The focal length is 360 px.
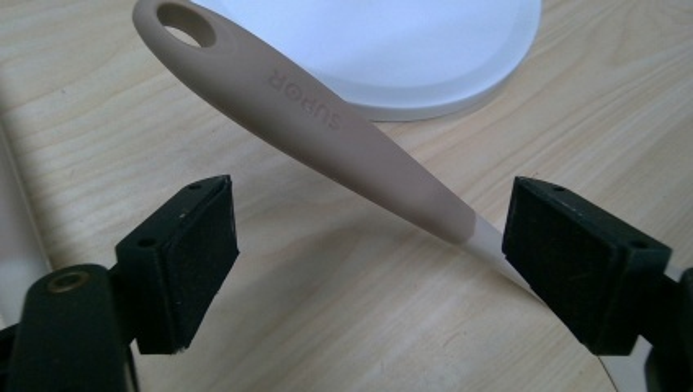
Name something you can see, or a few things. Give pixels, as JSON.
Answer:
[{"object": "tan handle", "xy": [312, 123]}]

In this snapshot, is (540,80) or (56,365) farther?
(540,80)

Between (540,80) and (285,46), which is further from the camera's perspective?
(540,80)

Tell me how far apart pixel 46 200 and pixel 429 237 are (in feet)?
0.509

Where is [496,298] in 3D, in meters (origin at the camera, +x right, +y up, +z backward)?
(0.067, -0.046, -0.159)

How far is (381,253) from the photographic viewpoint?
154 mm

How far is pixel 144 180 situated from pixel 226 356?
7.7 cm

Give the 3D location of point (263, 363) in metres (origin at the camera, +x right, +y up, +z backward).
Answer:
(-0.031, -0.063, -0.132)

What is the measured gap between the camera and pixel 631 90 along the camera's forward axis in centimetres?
21.8

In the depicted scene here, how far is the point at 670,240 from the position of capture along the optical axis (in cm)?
19.0

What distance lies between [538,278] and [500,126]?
4.70 inches

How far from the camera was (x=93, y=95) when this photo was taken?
0.150 m

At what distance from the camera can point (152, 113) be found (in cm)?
15.2

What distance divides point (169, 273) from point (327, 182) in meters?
0.098

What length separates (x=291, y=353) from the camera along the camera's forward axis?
5.32 inches

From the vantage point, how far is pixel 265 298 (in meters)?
0.139

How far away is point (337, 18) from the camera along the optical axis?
0.578 feet

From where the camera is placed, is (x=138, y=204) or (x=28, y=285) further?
(x=138, y=204)
